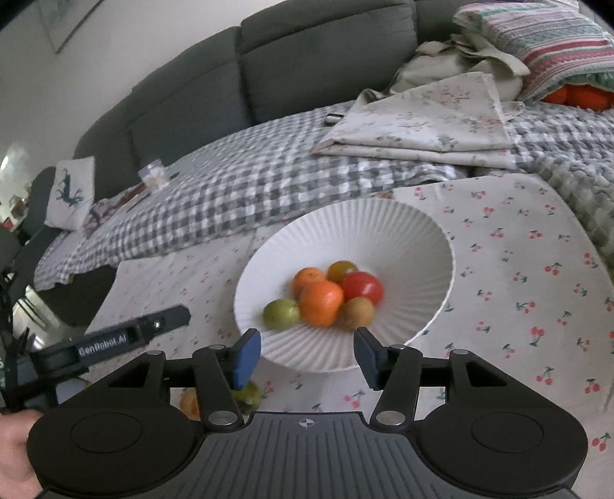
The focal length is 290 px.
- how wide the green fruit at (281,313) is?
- Probably around 0.035 meters.
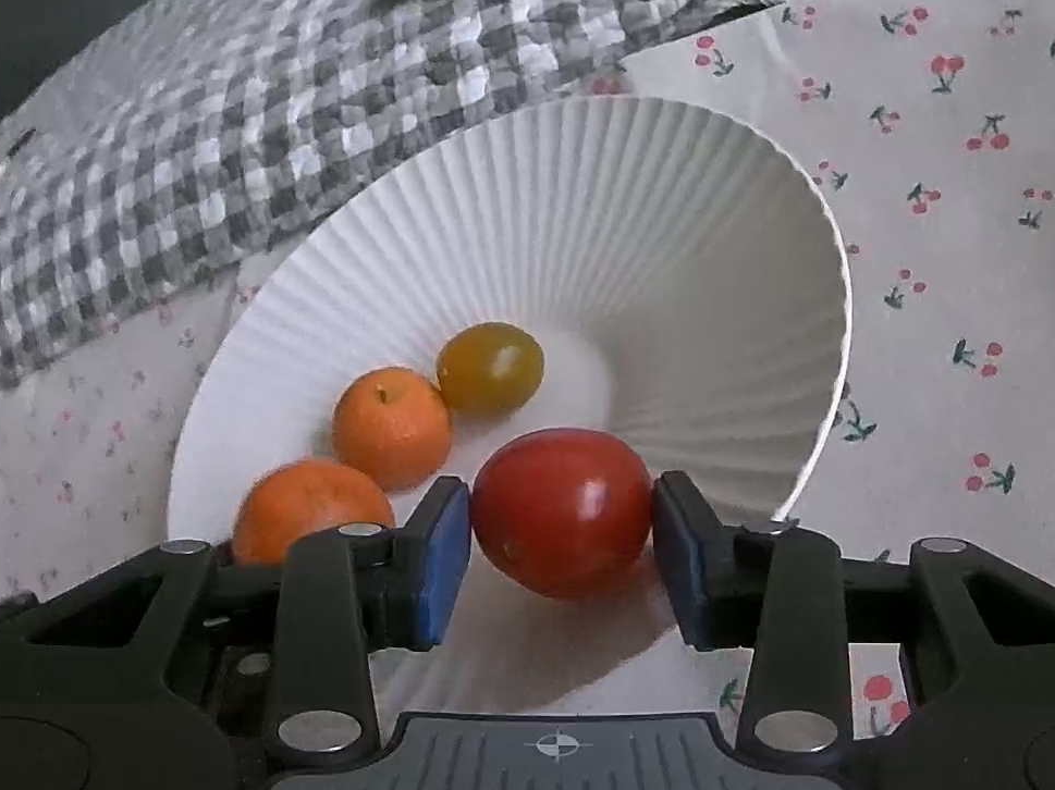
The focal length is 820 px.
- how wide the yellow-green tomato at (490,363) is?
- Probably around 0.032 meters.
